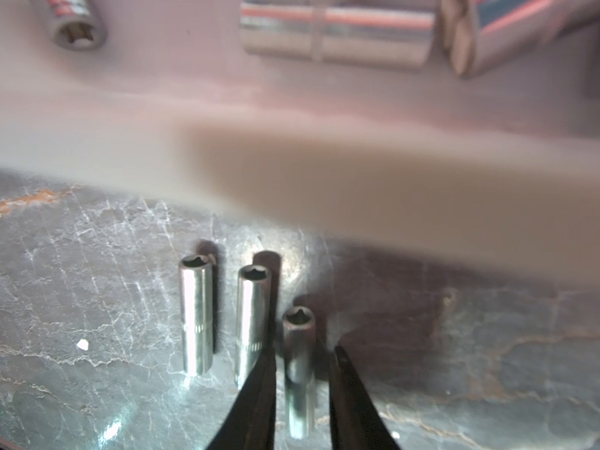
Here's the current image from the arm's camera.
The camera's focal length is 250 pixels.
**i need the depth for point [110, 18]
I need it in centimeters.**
8.3 centimeters

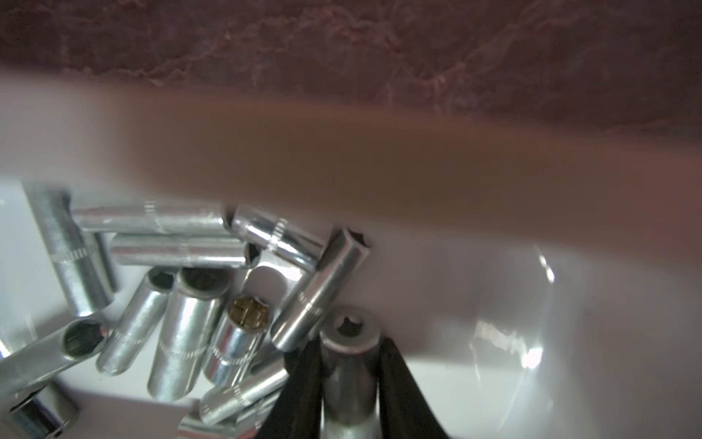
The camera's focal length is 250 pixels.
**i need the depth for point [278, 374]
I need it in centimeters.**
9.0 centimeters

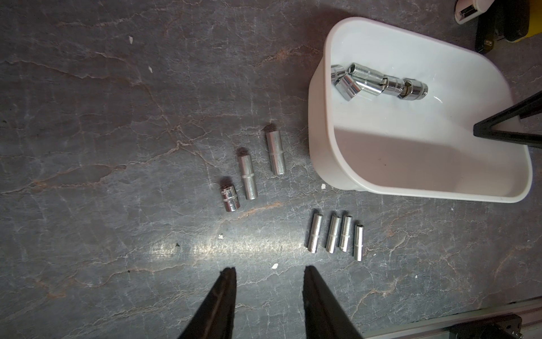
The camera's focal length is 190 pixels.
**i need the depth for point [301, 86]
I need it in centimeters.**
23.5 centimeters

